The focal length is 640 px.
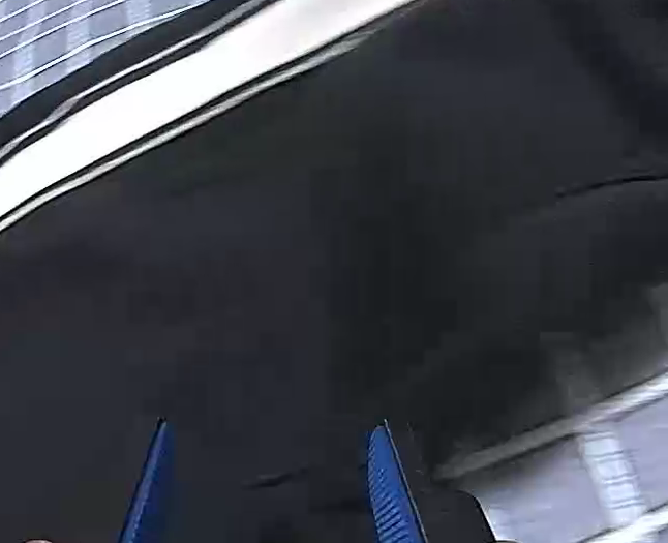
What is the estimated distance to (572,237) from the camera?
162mm

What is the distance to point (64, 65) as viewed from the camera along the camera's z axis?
1.199 feet

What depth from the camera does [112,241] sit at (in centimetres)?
25.9

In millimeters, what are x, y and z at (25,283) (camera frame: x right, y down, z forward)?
(-136, 5, 259)

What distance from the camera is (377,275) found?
208 mm

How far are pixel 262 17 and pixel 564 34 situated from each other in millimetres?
152

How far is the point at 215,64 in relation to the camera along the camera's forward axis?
0.942 feet

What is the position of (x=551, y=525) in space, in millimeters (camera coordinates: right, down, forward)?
(67, 76, 174)

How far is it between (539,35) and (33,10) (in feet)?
1.32

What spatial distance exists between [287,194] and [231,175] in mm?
30

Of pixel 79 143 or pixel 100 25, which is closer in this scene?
pixel 79 143

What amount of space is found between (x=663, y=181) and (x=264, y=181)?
0.499 feet

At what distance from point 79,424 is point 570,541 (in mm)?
171

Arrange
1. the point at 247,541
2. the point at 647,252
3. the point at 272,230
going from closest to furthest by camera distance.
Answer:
the point at 647,252
the point at 247,541
the point at 272,230

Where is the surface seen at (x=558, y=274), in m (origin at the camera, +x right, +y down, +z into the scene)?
(0.060, 0.001, 0.162)

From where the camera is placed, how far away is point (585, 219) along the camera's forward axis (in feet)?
0.53

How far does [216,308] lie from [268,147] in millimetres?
77

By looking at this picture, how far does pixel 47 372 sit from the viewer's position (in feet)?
0.75

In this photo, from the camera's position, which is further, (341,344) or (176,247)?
(176,247)

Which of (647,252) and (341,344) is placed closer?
(647,252)

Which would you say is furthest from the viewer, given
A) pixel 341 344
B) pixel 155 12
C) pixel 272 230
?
pixel 155 12

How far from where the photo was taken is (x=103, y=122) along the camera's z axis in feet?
0.95

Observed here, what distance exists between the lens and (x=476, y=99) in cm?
19.5
